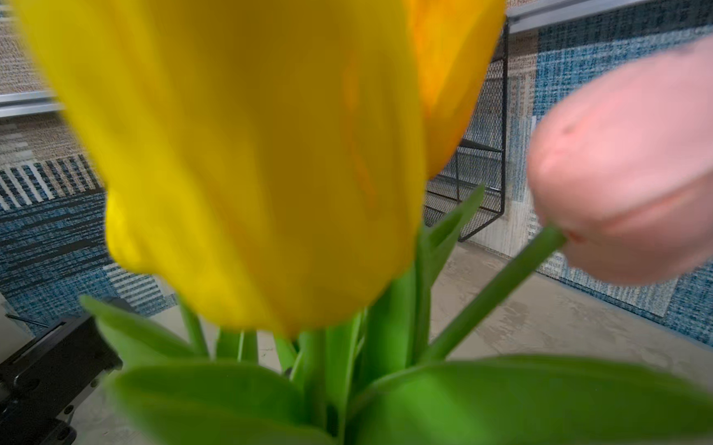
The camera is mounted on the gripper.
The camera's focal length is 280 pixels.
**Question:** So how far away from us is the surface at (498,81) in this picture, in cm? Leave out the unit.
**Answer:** 47.5

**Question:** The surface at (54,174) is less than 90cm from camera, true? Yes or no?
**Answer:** Yes

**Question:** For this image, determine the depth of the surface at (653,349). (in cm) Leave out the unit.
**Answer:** 33.8

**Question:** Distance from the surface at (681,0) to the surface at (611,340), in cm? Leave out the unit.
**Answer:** 37.3

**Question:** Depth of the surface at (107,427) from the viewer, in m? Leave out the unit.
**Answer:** 0.373

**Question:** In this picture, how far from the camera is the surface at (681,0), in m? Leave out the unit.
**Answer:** 0.295

